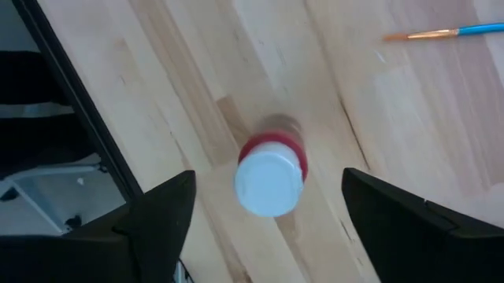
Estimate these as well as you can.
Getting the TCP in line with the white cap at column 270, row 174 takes 0.3 centimeters left and 0.9 centimeters up.
